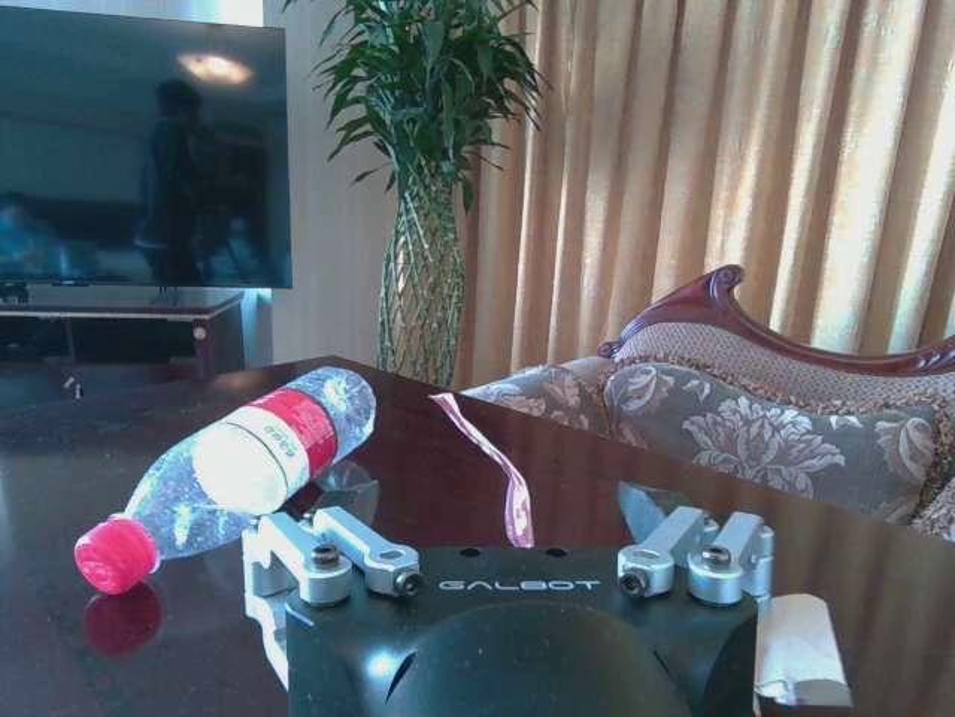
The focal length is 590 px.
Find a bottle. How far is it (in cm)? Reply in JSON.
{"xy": [236, 469], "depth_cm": 31.1}
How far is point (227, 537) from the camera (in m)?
0.306
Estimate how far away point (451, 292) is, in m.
2.085
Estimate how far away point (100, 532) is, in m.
0.262
